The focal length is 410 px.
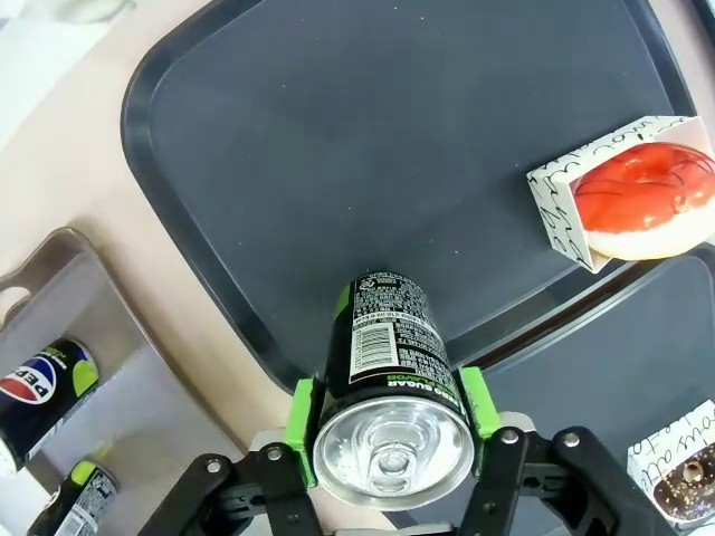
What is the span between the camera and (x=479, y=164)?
0.22m

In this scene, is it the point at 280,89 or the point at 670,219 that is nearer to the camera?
the point at 670,219

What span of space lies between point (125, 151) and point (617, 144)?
0.29 meters

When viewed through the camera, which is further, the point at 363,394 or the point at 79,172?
the point at 79,172

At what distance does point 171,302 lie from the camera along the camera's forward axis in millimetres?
251

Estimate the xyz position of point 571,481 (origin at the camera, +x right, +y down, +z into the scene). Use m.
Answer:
(0.055, 0.054, 0.085)

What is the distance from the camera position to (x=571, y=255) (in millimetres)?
204

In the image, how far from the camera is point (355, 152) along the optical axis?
0.720 feet

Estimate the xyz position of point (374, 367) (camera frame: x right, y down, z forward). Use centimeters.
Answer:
(0.5, 2.9, 12.2)

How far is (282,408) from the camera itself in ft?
0.90

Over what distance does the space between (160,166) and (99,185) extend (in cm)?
5.2

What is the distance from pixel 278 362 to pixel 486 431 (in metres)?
0.18

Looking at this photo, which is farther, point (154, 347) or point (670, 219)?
point (154, 347)

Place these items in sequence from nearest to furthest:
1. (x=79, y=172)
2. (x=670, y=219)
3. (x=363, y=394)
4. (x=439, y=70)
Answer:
(x=363, y=394) < (x=670, y=219) < (x=439, y=70) < (x=79, y=172)

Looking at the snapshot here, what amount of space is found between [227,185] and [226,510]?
0.593 ft

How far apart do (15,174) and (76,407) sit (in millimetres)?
183

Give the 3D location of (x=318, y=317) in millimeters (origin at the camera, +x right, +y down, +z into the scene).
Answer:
(-24, 28, 250)

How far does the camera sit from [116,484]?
309mm

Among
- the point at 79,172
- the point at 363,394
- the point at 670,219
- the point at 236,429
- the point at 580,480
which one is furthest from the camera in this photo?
the point at 236,429

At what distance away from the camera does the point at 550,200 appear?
0.20 m

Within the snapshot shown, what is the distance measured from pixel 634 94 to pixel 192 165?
282 mm

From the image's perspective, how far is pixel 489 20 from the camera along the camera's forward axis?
19.3 centimetres

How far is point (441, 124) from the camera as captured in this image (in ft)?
0.70
